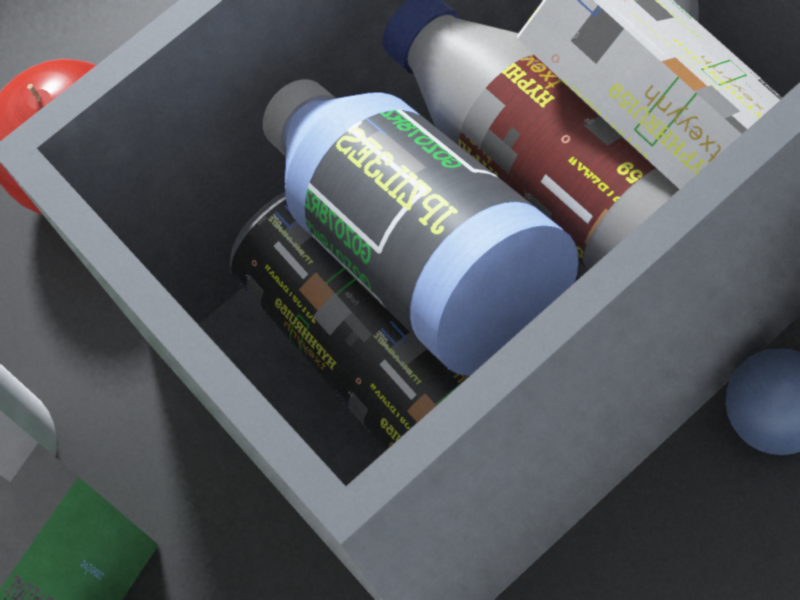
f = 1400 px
I'd like to know how much farther the surface at x=261, y=499 is than the surface at x=350, y=215 from where the camera is. In inches, please.
Answer: Close to 4.8 inches.
What's the depth of the bottle at x=418, y=221 in this frame, in inches?
Answer: Approximately 18.3 inches.
34 inches: is the ball at x=767, y=401 farther than that from the camera? (yes/no)
Answer: no
I want to know how far the surface at x=363, y=597 is from the camera. In inches, please.
Answer: About 22.9 inches from the camera.
Of the surface at x=239, y=591 and the surface at x=290, y=194, is the latter farther from the camera? (yes/no)
Answer: no
From where this photo was taken, how far away is the surface at x=399, y=544, in inches?
Answer: 17.7 inches from the camera.
At what distance from the camera does the surface at x=777, y=32 appear, in inches?
Answer: About 23.8 inches from the camera.
